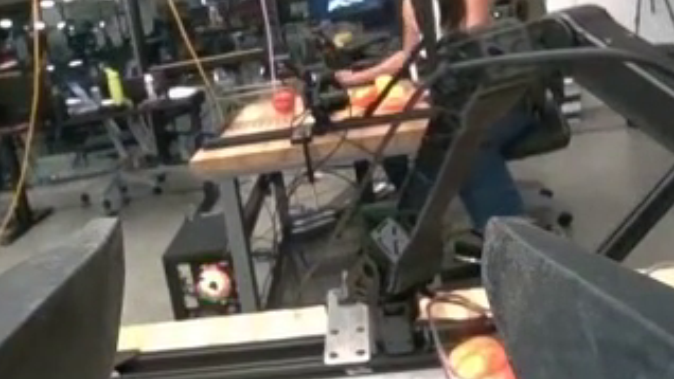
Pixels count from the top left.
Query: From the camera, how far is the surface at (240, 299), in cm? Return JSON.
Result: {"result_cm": 215.5}
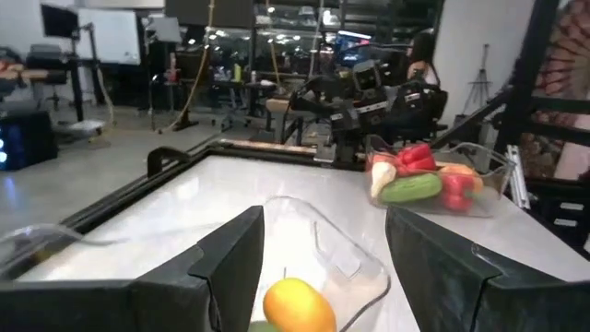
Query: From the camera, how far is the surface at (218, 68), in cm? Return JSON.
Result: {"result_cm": 425.6}
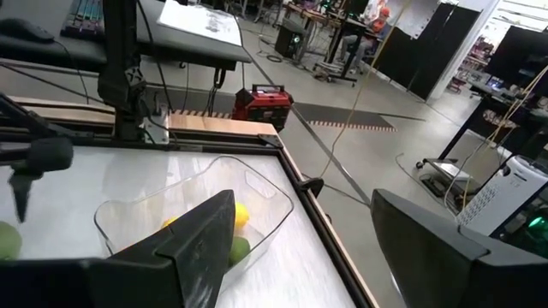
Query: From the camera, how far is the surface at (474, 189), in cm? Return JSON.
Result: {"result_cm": 272.3}
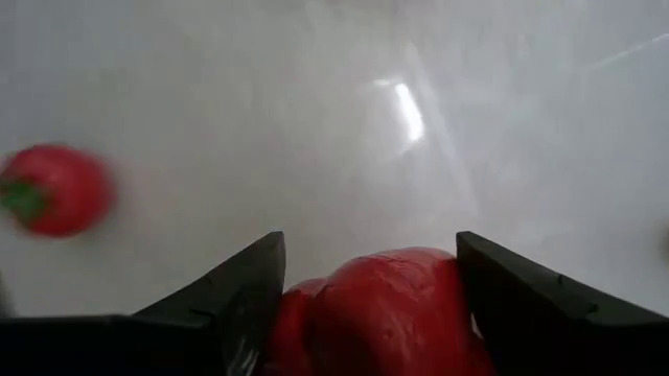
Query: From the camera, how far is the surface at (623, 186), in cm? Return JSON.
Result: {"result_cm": 27.6}
